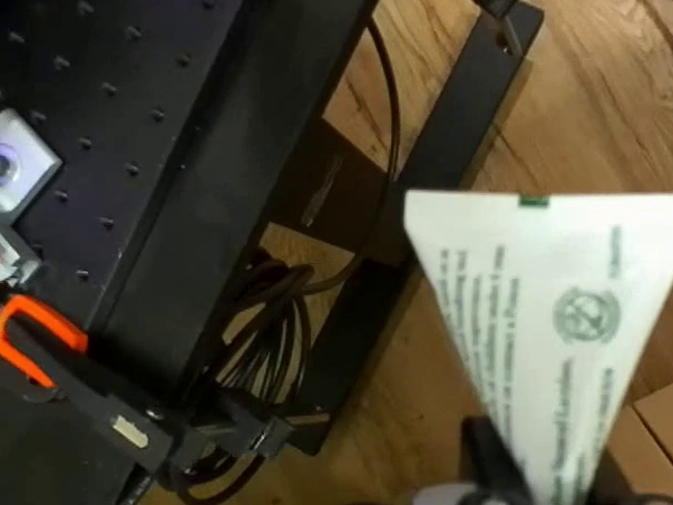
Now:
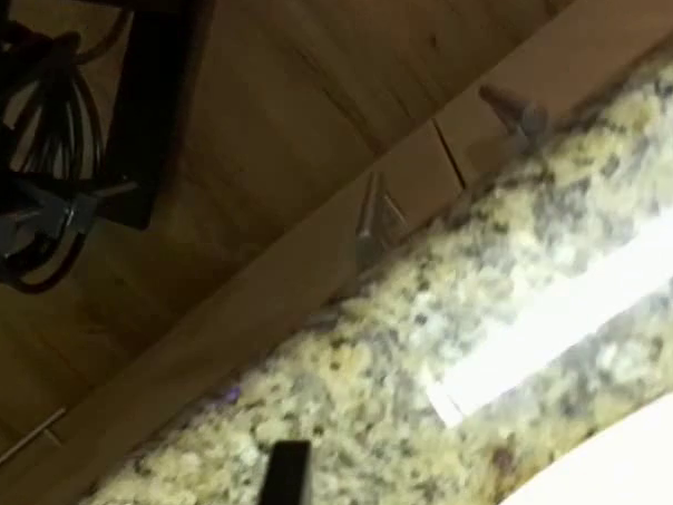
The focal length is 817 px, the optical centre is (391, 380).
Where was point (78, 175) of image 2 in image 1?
[274, 398]
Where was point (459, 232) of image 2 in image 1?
out of view
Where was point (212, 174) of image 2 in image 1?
[392, 415]
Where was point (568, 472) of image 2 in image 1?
out of view
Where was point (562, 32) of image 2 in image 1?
out of view
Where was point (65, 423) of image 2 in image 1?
out of view
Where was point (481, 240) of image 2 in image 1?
out of view
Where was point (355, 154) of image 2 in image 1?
hidden
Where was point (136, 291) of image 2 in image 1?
out of view
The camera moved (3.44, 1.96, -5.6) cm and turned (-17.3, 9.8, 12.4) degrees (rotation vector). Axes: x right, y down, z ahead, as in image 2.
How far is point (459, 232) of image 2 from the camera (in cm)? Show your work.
In image 1: out of view, so can't triangulate
Depth by eye ≈ 27.8 cm
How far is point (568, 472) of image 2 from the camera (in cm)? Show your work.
In image 1: out of view, so can't triangulate
Depth by eye ≈ 30.7 cm
